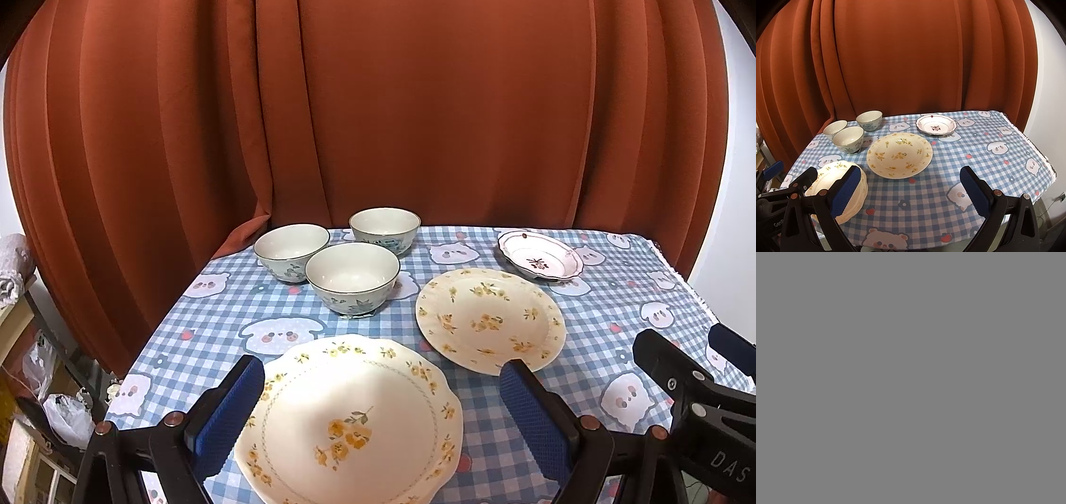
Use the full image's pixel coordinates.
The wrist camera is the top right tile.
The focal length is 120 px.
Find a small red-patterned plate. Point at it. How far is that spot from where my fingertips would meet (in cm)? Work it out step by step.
Where the fingertips would meet: at (911, 166), depth ~ 12.9 cm
Small red-patterned plate: at (936, 124), depth ~ 54.5 cm
Forward = object depth - fingertip depth = 54.5 - 12.9 = 41.6 cm
Right of the fingertips ~ 12.1 cm
Down from the fingertips ~ -7.6 cm
Total distance = sqrt(forward**2 + right**2 + down**2) = sqrt(41.6**2 + 12.1**2 + (-7.6)**2) = 44.0 cm
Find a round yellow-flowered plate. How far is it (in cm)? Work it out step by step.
Pixel: (899, 155)
Opposite edges: (866, 157), (932, 153)
Size in the image = sqrt((932 - 866)**2 + (157 - 153)**2) = 66 px
True size ~ 20.3 cm
Distance from the camera = focal length * true size / size in the image = 120 * 20.3 / 66 = 36.9 cm
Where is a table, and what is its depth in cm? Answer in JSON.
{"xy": [1008, 139], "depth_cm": 41.4}
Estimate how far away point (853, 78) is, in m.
0.503
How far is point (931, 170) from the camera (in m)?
0.336
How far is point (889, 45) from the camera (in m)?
0.433
